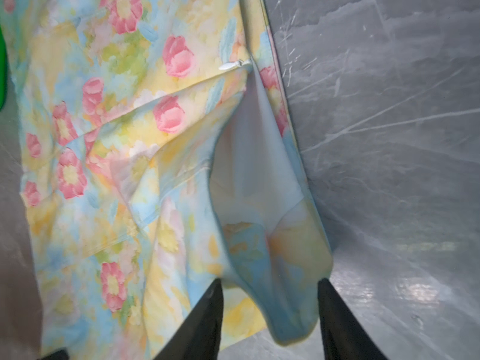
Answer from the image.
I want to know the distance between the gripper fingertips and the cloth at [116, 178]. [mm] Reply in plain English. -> 189 millimeters from the fingertips.
